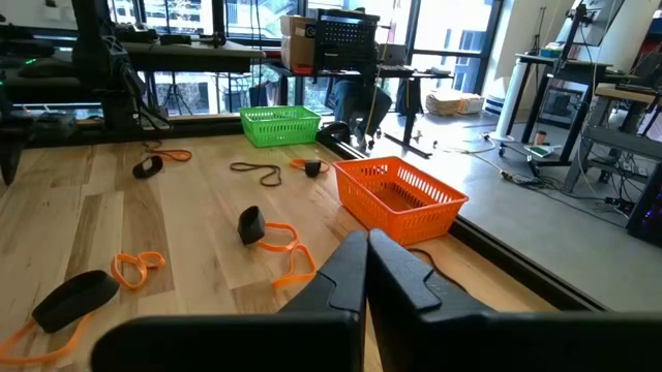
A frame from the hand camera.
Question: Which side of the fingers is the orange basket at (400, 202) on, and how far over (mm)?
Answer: Approximately 80 millimeters right.

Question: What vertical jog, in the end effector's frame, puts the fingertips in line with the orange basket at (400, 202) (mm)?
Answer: It's 137 millimeters down in the gripper's frame.

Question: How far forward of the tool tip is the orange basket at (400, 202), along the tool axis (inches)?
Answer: About 13.8 inches along the axis.

